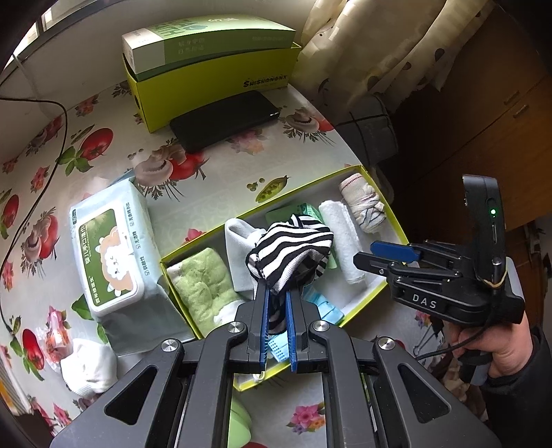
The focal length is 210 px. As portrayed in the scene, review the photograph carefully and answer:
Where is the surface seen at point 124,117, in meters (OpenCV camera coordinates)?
(-0.254, -0.192, 0.251)

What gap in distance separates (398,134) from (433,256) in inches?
28.63

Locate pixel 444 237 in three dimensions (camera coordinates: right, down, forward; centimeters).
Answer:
(79.1, 2.8, 75.8)

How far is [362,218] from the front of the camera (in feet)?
0.830

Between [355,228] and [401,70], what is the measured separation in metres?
0.675

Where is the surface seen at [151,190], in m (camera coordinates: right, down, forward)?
(-0.155, -0.052, 0.232)

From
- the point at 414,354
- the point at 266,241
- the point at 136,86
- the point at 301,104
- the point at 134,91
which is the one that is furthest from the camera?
the point at 301,104

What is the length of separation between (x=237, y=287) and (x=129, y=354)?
13.9 centimetres

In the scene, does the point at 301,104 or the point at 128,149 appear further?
the point at 301,104

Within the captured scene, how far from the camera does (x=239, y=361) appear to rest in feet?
0.216

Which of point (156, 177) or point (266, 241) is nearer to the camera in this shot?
point (266, 241)

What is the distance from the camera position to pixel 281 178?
0.277m

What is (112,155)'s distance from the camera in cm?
23.0

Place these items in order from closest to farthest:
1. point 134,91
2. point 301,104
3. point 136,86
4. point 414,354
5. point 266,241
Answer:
point 266,241 < point 136,86 < point 134,91 < point 414,354 < point 301,104

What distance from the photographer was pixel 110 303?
0.129 meters

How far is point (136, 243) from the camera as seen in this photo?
0.155 meters

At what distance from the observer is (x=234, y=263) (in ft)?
0.632

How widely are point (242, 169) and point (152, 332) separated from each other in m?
0.218

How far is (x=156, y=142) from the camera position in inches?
9.93

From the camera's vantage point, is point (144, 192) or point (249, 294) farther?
point (144, 192)

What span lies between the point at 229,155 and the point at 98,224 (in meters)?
0.188

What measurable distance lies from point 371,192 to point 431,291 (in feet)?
0.531

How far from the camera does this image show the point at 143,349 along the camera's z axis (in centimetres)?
15.6
